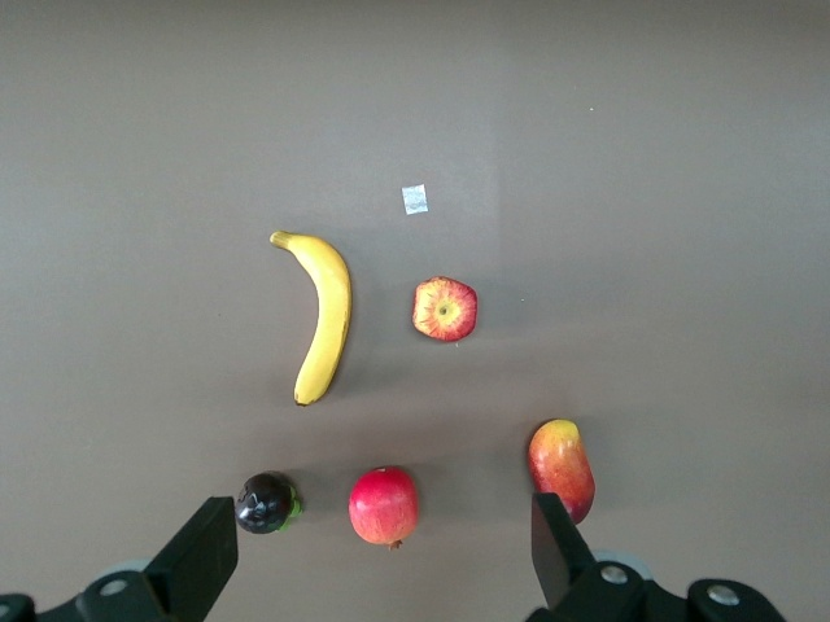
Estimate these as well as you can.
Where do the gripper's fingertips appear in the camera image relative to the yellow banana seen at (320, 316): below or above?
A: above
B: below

B

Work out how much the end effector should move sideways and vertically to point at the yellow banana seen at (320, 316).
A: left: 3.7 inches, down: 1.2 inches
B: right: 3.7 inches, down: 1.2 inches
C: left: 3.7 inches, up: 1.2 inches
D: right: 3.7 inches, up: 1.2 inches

C

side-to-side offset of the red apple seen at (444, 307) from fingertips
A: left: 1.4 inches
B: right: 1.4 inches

B

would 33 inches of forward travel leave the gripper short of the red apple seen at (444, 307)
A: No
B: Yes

A

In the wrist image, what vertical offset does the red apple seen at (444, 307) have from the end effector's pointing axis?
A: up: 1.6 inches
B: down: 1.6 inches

A

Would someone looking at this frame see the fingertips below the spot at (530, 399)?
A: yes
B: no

A

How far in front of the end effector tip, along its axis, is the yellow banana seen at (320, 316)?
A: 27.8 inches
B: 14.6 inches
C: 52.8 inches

B

